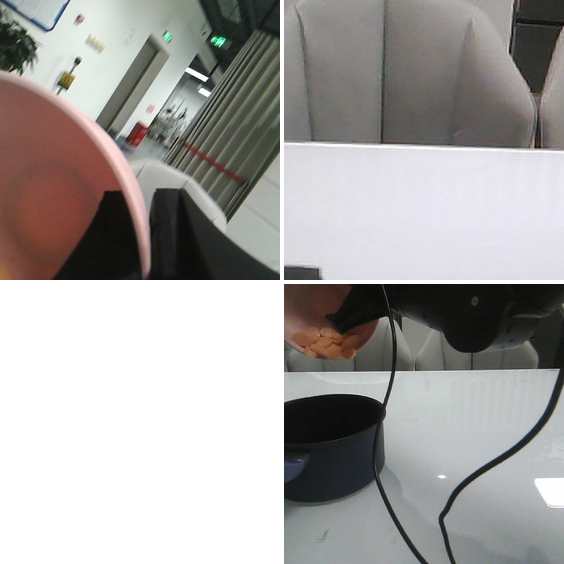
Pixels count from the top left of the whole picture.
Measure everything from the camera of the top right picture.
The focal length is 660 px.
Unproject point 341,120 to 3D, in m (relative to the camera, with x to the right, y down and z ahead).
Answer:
(-0.137, -0.032, 1.156)

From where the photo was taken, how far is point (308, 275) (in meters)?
0.105

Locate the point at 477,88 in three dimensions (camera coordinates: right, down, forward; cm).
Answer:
(9.0, -8.9, 113.2)

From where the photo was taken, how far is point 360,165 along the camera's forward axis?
850mm

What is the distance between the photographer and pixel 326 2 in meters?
1.140

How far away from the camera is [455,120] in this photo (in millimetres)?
1160

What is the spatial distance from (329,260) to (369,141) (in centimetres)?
55.5

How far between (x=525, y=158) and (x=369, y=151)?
0.209 metres

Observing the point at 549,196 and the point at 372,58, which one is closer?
the point at 549,196

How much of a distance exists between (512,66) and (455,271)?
583 millimetres

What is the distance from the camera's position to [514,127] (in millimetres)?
1103

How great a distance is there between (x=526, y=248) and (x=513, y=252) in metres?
0.017

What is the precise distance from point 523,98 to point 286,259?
0.576m

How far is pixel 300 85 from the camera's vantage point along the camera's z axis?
1112mm

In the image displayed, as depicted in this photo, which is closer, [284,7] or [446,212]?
[446,212]

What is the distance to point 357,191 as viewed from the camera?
77.6 centimetres

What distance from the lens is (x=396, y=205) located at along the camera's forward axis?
748 millimetres

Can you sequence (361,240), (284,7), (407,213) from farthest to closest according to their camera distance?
(284,7)
(407,213)
(361,240)

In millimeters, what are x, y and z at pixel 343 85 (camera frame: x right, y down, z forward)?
(-131, -91, 1151)

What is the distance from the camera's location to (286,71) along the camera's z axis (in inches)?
42.85

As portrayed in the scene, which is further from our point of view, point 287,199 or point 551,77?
point 551,77

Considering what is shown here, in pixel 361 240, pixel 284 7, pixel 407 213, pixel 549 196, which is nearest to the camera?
pixel 361 240

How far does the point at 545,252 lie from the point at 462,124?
0.513 m
